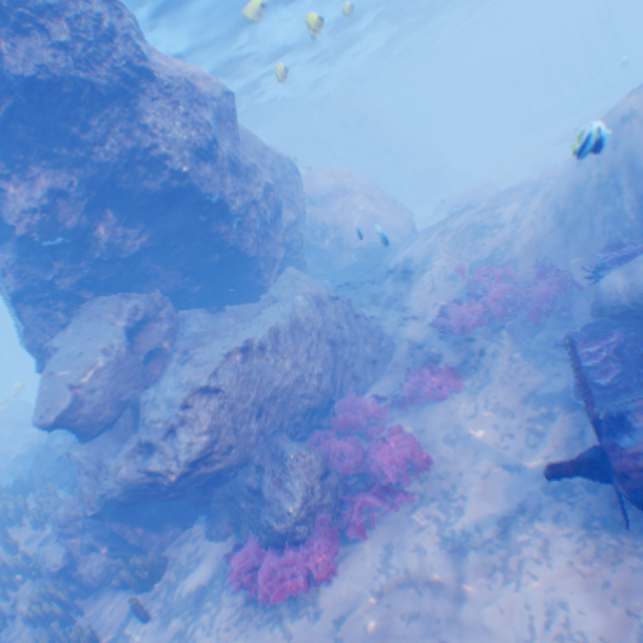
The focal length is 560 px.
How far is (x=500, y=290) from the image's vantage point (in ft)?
45.9

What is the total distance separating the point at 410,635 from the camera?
7.70m

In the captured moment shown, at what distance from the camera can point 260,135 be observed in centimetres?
5161

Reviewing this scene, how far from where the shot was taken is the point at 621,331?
10.7 meters

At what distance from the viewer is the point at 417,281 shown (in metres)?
17.4

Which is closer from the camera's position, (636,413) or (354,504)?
(636,413)

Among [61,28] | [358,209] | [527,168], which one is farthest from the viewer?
[527,168]

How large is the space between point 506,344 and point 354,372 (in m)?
3.62

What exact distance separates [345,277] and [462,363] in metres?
10.8

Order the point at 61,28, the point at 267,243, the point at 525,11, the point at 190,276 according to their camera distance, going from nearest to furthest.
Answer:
the point at 61,28
the point at 190,276
the point at 267,243
the point at 525,11

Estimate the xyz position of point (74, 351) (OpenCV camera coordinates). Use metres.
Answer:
(-5.29, 0.61, 11.56)

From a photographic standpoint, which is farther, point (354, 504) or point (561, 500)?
point (354, 504)

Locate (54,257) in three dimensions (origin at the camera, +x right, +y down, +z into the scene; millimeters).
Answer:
(-5988, -1460, 12011)

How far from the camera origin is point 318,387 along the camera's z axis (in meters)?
12.3

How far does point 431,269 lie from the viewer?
56.2 ft

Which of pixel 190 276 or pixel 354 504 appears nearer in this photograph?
pixel 354 504

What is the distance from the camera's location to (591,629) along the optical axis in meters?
6.76

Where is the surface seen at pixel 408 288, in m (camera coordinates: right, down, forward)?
(2.67, -1.09, 17.71)

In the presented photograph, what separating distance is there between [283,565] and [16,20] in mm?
10655

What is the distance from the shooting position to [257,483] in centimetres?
1050

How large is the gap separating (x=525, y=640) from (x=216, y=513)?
6.37 metres

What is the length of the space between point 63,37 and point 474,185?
34.7m

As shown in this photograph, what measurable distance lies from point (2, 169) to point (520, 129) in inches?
2482
